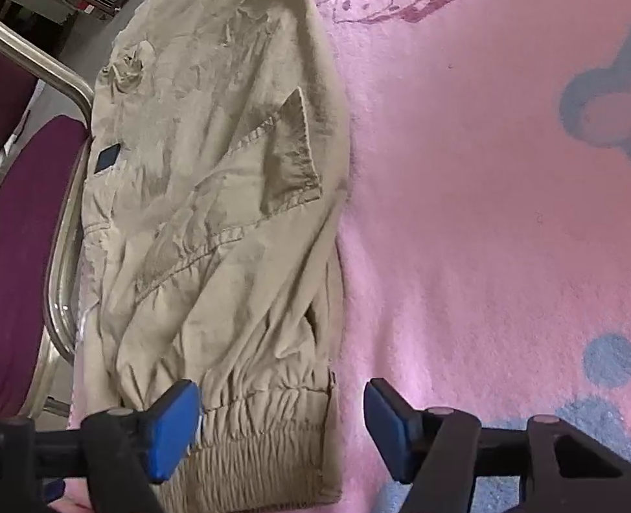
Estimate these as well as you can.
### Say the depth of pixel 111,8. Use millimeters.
about 2139 mm

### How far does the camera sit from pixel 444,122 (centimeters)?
about 20.6 cm

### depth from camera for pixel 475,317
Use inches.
about 6.7 in

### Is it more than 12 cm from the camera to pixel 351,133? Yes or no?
yes

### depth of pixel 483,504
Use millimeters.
about 138 mm

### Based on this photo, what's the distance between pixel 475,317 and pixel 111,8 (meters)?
about 2.642 m

